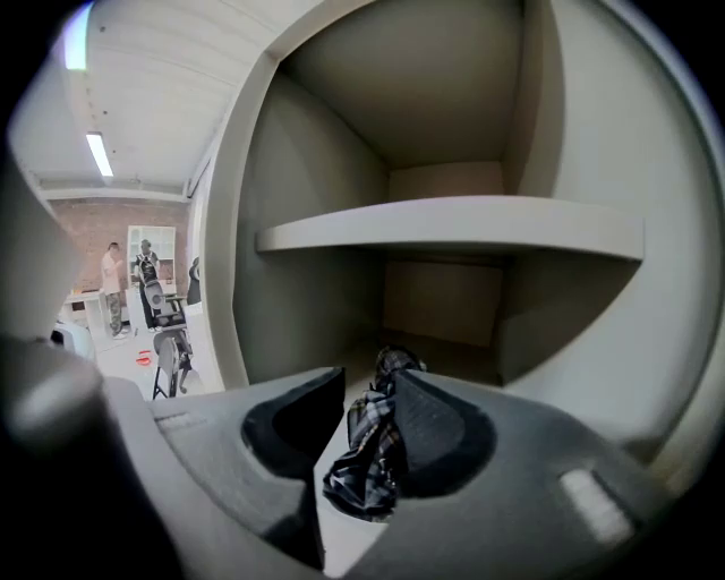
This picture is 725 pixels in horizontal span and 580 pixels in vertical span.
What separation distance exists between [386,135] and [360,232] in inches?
12.63

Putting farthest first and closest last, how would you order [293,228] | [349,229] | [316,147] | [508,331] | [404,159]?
[404,159] > [508,331] > [316,147] > [293,228] > [349,229]

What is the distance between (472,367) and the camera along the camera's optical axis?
0.921 feet

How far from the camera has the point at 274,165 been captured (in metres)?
0.15

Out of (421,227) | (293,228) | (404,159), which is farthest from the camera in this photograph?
(404,159)

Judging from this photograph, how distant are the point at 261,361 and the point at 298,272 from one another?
0.12 m

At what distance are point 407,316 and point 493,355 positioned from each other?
0.760ft

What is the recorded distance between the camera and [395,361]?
0.20m

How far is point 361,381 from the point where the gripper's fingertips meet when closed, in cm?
18.0

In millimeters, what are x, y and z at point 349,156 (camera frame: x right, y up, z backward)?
(-27, 233, -265)

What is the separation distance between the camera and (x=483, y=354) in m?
0.32

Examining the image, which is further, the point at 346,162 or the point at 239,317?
the point at 346,162

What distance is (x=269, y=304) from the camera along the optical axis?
0.587ft

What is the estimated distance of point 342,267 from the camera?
0.965 ft

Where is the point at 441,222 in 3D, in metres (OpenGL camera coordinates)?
(0.039, 0.033, -0.080)

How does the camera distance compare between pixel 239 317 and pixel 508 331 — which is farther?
pixel 508 331

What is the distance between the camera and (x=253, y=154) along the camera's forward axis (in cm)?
12.9

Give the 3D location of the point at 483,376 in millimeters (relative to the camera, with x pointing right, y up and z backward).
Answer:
(212, -162, -249)

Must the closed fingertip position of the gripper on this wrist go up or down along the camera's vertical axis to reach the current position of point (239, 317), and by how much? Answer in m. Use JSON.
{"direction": "up", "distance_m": 0.021}

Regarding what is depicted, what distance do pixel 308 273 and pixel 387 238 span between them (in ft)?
0.52

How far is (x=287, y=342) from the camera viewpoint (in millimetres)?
206

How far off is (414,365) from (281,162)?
288mm

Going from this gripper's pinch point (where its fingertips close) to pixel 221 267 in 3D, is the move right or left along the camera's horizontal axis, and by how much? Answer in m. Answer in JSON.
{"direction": "left", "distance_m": 0.110}

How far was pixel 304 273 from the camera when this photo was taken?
8.65 inches

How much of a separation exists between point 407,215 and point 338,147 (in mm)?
251

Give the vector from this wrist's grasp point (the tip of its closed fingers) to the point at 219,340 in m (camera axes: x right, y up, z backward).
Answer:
(-0.119, 0.006, -0.012)

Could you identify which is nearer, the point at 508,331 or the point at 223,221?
the point at 223,221
